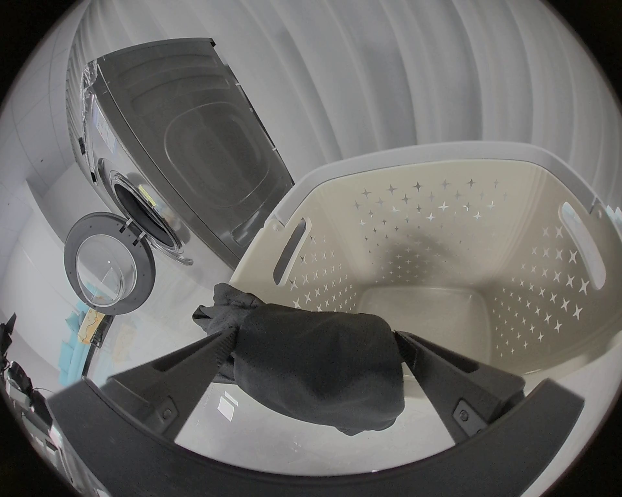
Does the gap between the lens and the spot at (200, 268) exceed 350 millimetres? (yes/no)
Yes
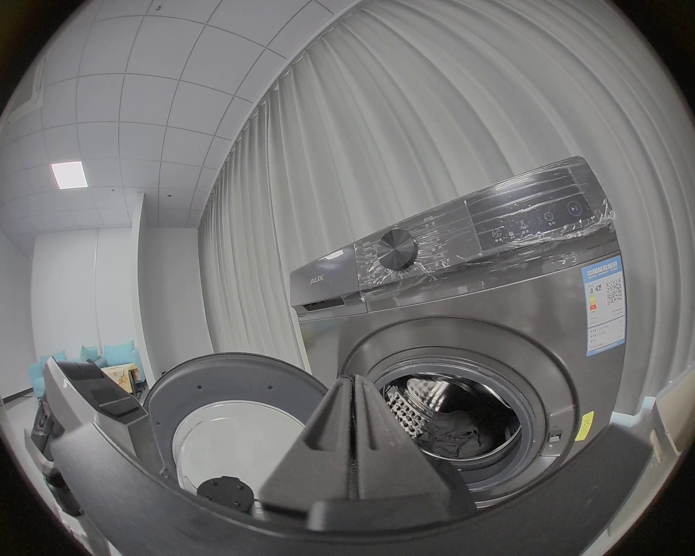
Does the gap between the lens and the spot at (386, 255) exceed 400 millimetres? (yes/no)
No
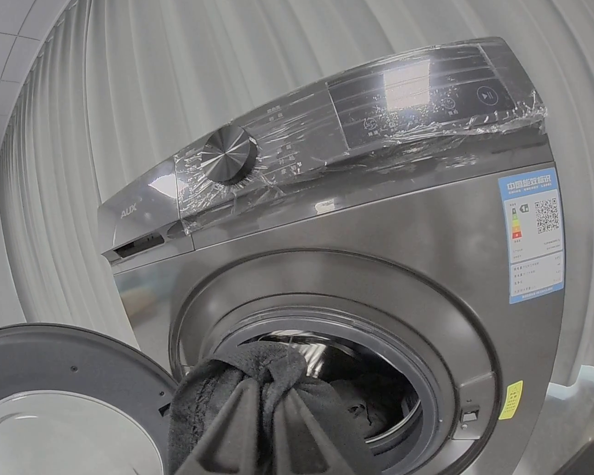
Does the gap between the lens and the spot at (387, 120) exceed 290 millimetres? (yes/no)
No
